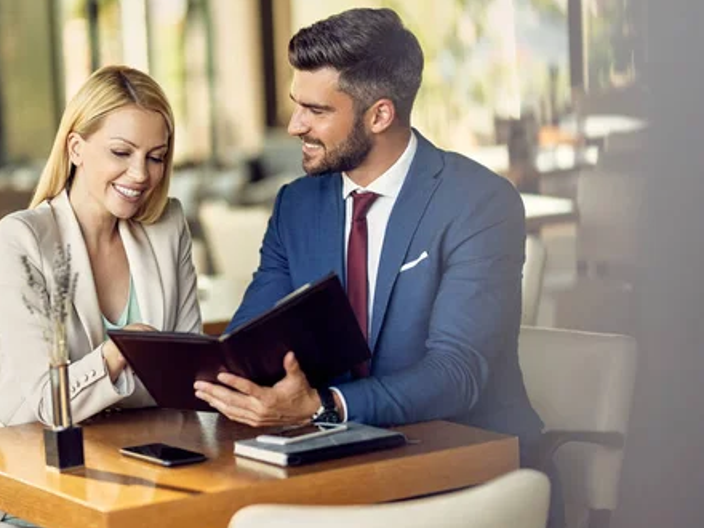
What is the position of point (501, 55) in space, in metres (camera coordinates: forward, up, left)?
(3.97, 0.59, -0.42)

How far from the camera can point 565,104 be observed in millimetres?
3698

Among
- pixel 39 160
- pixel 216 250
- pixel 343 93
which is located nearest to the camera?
pixel 343 93

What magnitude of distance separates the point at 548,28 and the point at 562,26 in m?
0.07

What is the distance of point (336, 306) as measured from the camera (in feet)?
7.75

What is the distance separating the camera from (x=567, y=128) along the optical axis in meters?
3.69

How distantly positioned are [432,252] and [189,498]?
100cm

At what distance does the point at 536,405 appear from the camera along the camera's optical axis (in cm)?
320

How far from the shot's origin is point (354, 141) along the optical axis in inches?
119

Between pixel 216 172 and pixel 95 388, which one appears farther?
pixel 216 172

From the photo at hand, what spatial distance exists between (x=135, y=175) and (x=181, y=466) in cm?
81

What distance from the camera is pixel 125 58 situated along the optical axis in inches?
414

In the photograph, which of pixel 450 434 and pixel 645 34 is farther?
pixel 645 34

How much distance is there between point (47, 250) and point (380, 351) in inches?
28.2

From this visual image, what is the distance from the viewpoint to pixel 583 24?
3576 millimetres

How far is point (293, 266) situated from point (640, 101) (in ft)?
2.99

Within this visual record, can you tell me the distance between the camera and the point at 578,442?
318 cm

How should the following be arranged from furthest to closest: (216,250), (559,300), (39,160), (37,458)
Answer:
(39,160), (216,250), (559,300), (37,458)

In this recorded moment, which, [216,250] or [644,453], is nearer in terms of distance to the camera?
[644,453]

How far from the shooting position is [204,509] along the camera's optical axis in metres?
2.08

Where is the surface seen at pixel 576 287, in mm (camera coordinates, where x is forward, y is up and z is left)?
(3639, -60, -582)

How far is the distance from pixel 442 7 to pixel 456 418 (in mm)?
1866

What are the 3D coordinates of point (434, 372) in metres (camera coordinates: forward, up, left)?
(2.70, -0.21, -0.16)
